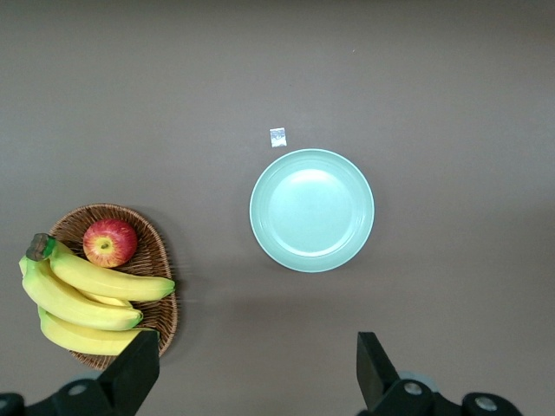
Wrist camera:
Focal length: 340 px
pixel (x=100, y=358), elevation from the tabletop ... 1.3in.
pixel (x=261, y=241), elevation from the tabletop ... 0.9in.
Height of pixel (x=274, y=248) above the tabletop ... 0.7in.
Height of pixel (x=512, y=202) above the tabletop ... 0.0in.
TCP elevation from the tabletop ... 15.6in.
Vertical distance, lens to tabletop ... 21.9in.
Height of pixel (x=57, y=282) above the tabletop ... 3.6in.
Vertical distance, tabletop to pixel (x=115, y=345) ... 2.2in.
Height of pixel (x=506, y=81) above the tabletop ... 0.0in.
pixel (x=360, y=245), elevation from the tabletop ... 1.0in.
